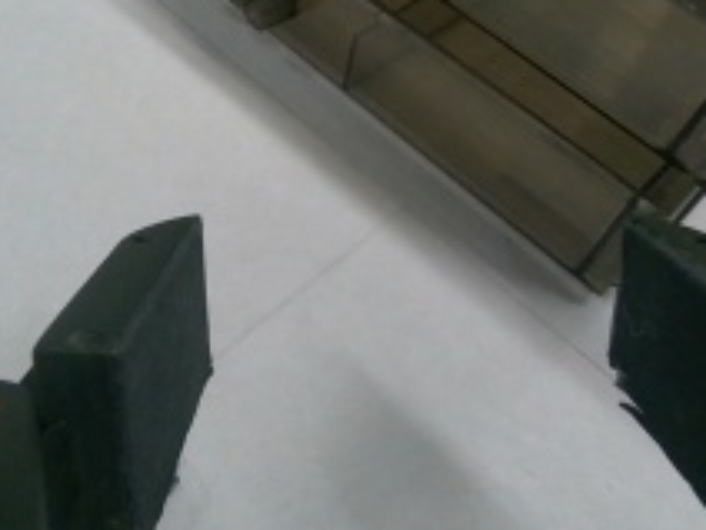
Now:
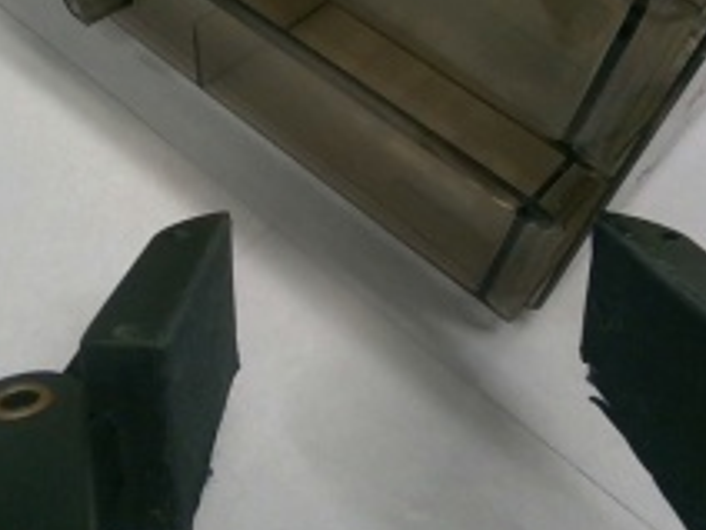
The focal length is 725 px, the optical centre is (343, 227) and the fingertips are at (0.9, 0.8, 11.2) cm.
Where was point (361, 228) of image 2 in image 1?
[473, 212]
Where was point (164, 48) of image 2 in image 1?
[315, 55]
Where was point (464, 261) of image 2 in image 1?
[562, 244]
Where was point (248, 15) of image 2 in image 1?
[405, 31]
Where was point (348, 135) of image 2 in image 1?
[477, 133]
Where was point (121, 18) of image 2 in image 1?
[283, 26]
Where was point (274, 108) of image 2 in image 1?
[412, 108]
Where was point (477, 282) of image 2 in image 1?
[576, 260]
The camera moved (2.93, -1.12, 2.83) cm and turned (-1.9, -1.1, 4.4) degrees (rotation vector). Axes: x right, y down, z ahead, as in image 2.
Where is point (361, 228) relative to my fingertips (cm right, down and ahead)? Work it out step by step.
In image 1: (473, 212)
Lens distortion: small
Corrected for the turn = (473, 212) rotated by (1.9, 1.1, -4.4) degrees = (485, 177)
Parallax in x = 485 - 361 = 124 px
Pixels from centre = 485 - 343 = 142 px
Depth = (focal length * move right - pixels from centre * move ahead) / parallax = (725 * 2.93 - 142 * 2.83) / 124 = (2124.25 - 401.86) / 124 = 1722.39 / 124 = 13.9 cm
Right of the camera = (x - centre x) * depth / focal length = (361 - 343) * 13.9 / 725 = 0.3 cm
Down from the camera = (y - centre y) * depth / focal length = (228 - 227) * 13.9 / 725 = 0.0 cm
Offset = (right, down, depth) - fingertips = (0.3, 0.0, 13.9) - (0.9, 0.8, 11.2) = (-0.6, -0.8, 2.7) cm
Is that point where the fingertips would close? no
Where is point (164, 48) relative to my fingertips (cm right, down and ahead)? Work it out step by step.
In image 1: (315, 55)
Lens distortion: small
Corrected for the turn = (315, 55) rotated by (1.9, 1.1, -4.4) degrees = (315, 32)
Parallax in x = 315 - 164 = 151 px
Pixels from centre = 315 - 343 = -28 px
Depth = (focal length * move right - pixels from centre * move ahead) / parallax = (725 * 2.93 - (-28) * 2.83) / 151 = (2124.25 - (-79.24)) / 151 = 2203.49 / 151 = 14.6 cm
Right of the camera = (x - centre x) * depth / focal length = (164 - 343) * 14.6 / 725 = -3.6 cm
Down from the camera = (y - centre y) * depth / focal length = (48 - 227) * 14.6 / 725 = -3.6 cm
Offset = (right, down, depth) - fingertips = (-3.6, -3.6, 14.6) - (0.9, 0.8, 11.2) = (-4.5, -4.4, 3.4) cm
Is that point where the fingertips would close? no
